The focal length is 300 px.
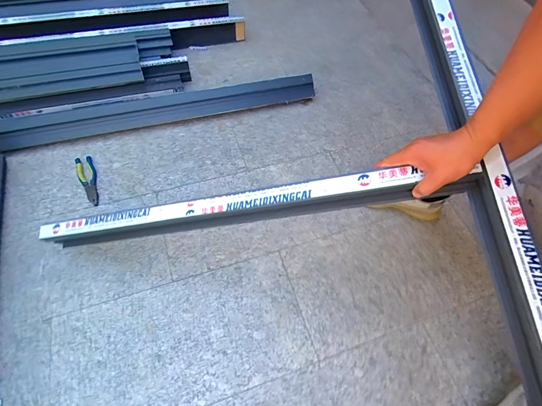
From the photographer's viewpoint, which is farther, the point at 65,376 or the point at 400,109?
the point at 400,109

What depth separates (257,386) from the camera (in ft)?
2.31

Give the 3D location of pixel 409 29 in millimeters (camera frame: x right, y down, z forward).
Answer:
(653, -817, 1432)

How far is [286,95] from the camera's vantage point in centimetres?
117.8

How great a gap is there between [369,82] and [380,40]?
32.6 centimetres

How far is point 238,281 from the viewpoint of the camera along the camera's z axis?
32.42 inches

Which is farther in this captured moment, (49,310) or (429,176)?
(49,310)

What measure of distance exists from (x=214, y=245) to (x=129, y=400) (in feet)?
1.33

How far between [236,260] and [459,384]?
62.5cm

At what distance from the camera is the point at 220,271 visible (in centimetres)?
83.6

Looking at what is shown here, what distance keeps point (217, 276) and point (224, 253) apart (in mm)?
68

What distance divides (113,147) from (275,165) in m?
0.56

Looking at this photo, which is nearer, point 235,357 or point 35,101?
point 235,357

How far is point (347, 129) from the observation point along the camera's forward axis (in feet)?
3.77

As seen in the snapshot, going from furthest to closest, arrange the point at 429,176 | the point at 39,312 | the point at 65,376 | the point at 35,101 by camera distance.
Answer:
the point at 35,101
the point at 39,312
the point at 65,376
the point at 429,176

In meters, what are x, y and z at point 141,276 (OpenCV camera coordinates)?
(-0.351, 0.197, 0.822)

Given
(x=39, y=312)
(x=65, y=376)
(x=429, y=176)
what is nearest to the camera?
(x=429, y=176)

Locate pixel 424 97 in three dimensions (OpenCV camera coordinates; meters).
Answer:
(0.631, -0.433, 1.247)

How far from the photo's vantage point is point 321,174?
1026 millimetres

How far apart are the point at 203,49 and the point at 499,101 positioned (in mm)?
1240

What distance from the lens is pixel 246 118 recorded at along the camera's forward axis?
114.0 cm

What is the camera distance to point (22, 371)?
2.294ft

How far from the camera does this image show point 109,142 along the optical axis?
1.06 meters
